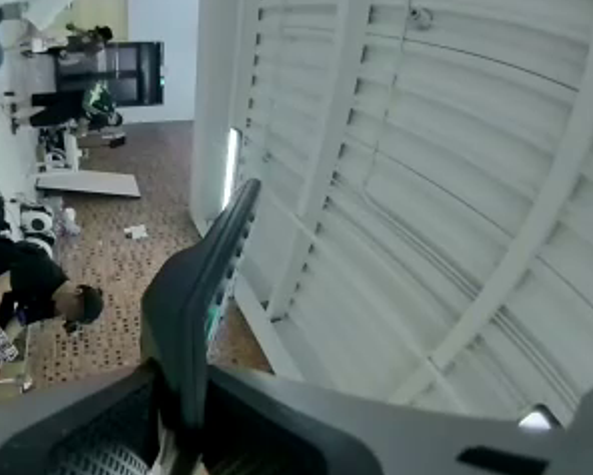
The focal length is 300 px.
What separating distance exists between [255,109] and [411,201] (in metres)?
2.141

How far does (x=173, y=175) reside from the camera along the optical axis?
558.0cm

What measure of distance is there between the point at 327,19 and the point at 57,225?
3980 millimetres

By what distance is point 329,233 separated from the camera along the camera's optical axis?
2.772 meters

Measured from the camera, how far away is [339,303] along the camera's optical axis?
9.166ft

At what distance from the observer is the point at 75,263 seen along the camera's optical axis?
310.1 cm

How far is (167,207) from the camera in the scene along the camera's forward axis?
4.616 meters

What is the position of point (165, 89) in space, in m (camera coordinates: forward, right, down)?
(7.040, -3.251, -4.038)

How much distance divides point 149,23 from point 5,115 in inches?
208.19

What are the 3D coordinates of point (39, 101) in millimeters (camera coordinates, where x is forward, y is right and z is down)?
(2407, -2818, -1621)

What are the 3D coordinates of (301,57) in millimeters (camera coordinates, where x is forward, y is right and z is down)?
(2588, 140, -1606)

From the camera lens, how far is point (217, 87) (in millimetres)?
3518

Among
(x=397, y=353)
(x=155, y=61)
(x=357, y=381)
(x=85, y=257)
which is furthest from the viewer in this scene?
(x=155, y=61)

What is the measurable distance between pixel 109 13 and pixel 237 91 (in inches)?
122.68

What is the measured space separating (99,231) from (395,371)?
394.5cm

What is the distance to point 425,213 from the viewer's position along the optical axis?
2003mm

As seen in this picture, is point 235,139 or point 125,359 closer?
point 125,359

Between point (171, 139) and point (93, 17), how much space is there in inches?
148.73

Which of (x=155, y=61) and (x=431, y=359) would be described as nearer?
(x=431, y=359)

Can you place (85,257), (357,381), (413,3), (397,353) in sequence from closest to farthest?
(413,3), (397,353), (357,381), (85,257)

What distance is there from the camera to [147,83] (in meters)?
6.827

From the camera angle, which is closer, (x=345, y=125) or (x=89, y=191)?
(x=345, y=125)

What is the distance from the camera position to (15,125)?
2.351 metres
